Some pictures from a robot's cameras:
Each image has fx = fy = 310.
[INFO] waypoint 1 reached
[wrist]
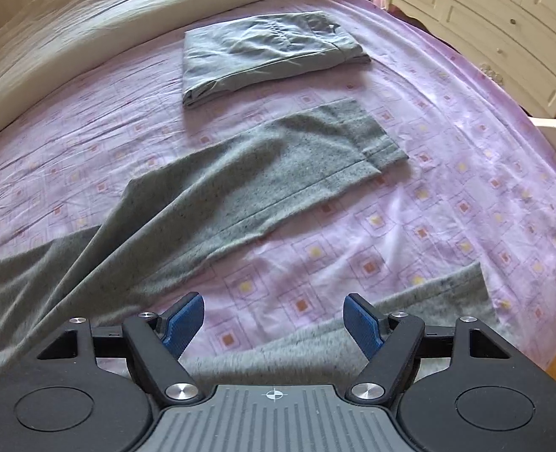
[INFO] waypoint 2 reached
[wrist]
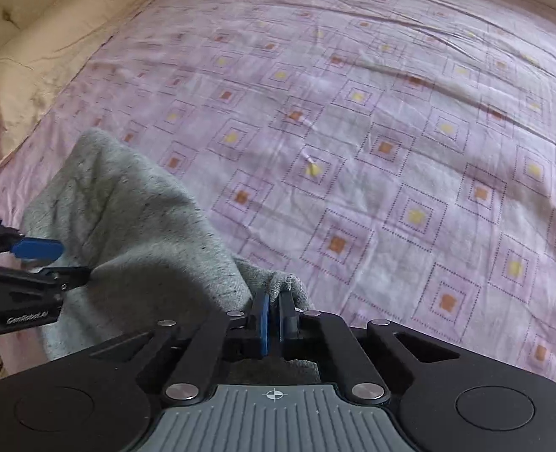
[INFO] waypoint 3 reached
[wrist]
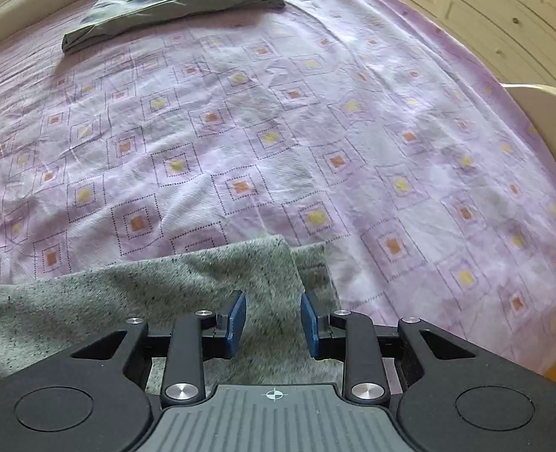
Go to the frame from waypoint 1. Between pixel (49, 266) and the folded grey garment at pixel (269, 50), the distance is 0.465 meters.
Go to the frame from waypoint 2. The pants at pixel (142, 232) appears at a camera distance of 0.192 meters.
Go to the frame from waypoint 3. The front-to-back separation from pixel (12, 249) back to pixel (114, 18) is 0.134 meters.
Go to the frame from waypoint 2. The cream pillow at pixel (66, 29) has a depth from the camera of 0.433 meters.
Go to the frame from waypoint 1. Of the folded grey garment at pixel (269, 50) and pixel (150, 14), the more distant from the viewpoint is pixel (150, 14).
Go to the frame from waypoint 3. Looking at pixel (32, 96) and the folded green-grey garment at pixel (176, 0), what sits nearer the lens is pixel (32, 96).
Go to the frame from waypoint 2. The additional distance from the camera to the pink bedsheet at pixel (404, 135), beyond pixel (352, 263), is 0.030 meters.
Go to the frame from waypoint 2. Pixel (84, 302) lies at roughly 0.179 meters from the camera.
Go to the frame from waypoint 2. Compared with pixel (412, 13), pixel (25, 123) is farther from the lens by 0.113 meters.
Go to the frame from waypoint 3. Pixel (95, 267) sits 0.196 meters from the camera.
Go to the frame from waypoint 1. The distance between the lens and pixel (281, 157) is 0.399 meters.
